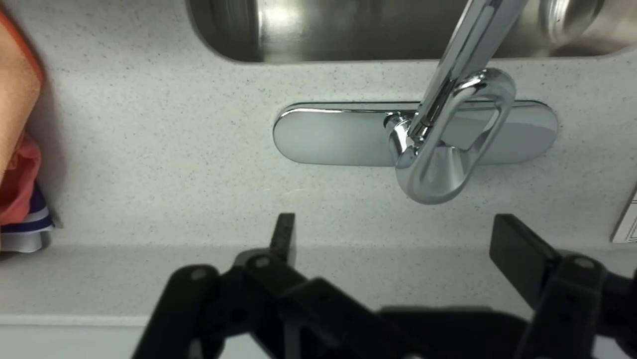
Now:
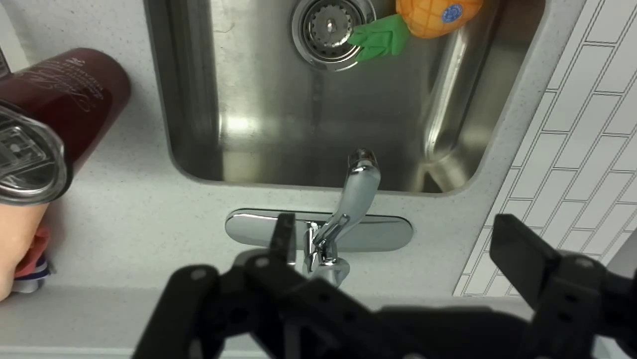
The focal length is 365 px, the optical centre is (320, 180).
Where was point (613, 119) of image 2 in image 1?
out of view
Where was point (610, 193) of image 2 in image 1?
out of view
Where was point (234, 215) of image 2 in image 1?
[284, 114]
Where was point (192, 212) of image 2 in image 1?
[226, 116]
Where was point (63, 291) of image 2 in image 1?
[73, 252]
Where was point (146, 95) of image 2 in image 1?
out of view
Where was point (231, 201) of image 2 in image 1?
[280, 91]
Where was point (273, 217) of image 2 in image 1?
[342, 113]
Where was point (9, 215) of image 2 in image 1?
out of view
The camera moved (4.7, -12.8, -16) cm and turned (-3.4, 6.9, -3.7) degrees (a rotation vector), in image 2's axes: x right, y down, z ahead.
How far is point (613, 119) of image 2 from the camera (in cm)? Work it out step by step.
Match in image 1: out of view, so can't triangulate
Depth by eye ~ 42.0 cm
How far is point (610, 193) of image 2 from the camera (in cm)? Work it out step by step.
Match in image 1: out of view, so can't triangulate
Depth by eye ~ 48.5 cm
